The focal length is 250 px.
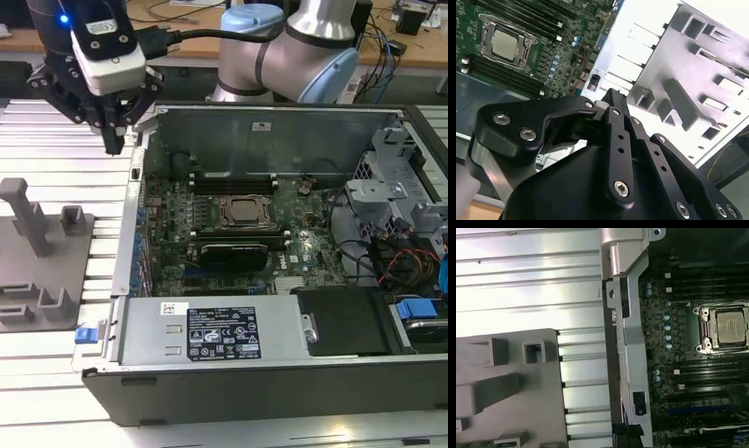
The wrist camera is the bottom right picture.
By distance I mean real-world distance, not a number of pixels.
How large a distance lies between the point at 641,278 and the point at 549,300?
0.465 ft

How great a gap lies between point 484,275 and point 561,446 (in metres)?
0.28

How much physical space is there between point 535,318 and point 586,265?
0.374 ft

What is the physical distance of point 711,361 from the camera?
351 millimetres

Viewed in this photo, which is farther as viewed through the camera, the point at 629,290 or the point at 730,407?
the point at 730,407

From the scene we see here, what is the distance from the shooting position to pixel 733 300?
0.35 metres

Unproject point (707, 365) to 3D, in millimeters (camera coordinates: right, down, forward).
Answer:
(152, 39, 351)

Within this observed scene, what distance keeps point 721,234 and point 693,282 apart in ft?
0.38

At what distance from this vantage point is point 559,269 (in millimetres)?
383

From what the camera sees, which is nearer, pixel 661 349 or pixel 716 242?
pixel 716 242

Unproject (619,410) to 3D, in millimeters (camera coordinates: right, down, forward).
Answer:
(25, 104, 352)

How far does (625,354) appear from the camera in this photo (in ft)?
0.70

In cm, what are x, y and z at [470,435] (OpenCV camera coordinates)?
(-19.3, 14.3, 36.4)

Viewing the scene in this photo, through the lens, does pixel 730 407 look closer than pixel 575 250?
Yes

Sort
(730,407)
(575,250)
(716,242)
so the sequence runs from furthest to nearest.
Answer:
(575,250) > (730,407) > (716,242)

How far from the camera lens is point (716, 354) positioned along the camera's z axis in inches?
13.82

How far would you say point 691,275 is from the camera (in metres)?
0.36

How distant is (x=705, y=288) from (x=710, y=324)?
0.05 metres

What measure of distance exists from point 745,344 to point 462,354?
0.42 metres

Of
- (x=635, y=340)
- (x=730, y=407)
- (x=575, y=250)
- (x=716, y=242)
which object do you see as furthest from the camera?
(x=575, y=250)

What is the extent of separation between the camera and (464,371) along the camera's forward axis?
369 mm

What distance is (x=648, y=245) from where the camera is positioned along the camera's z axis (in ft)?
0.70

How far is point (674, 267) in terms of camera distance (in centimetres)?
35.5
